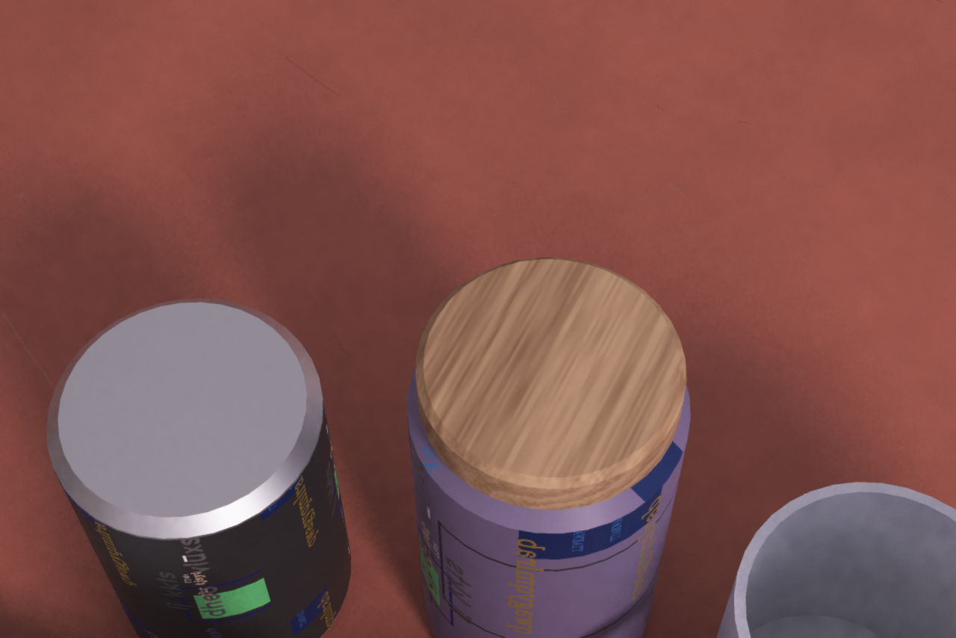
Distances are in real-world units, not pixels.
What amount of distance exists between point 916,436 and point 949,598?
0.100 metres

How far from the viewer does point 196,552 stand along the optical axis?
407mm

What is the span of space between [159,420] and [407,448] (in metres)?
0.135

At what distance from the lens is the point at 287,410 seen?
41.5cm

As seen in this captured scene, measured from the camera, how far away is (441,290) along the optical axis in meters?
0.569

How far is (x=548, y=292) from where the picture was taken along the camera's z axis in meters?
0.394

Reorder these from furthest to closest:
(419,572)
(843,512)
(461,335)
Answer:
(419,572) > (843,512) > (461,335)

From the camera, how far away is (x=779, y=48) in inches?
24.89

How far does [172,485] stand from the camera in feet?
1.324

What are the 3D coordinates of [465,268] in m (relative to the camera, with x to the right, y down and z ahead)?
(-0.005, -0.019, 0.574)

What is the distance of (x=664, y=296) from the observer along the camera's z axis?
567 mm

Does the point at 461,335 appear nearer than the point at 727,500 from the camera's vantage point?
Yes

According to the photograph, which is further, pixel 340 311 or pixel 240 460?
pixel 340 311

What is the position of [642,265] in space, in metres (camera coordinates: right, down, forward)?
(0.060, -0.020, 0.574)

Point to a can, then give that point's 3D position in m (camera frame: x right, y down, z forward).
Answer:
(205, 473), at (-0.071, 0.040, 0.405)

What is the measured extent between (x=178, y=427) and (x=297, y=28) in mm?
271

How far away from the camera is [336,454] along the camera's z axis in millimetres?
533

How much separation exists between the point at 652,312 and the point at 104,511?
14.9 centimetres
